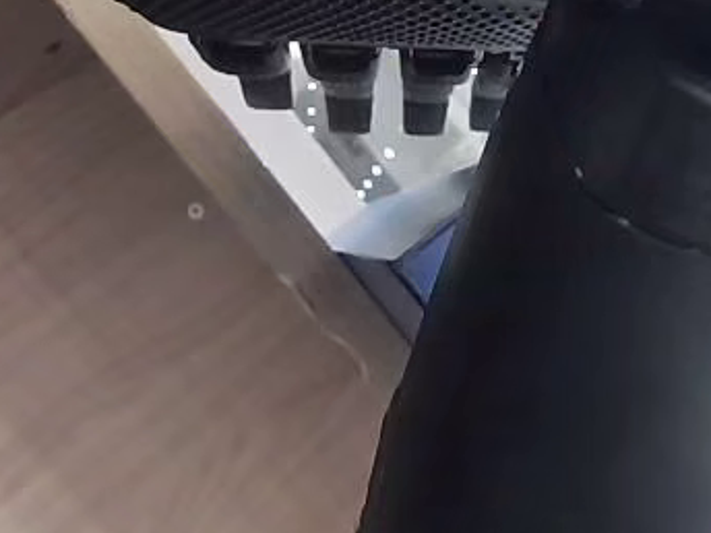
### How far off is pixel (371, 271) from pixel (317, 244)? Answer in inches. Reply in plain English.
Around 1.6 in, point to point.

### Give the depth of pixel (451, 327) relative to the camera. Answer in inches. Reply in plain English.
That's 2.5 in.

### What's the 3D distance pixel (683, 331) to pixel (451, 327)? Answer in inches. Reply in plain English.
Around 0.9 in.

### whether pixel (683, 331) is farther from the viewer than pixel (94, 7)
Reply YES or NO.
NO

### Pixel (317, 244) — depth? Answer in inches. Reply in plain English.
Somewhere near 7.0 in.

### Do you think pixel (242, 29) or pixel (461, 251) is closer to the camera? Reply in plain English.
Pixel (461, 251).

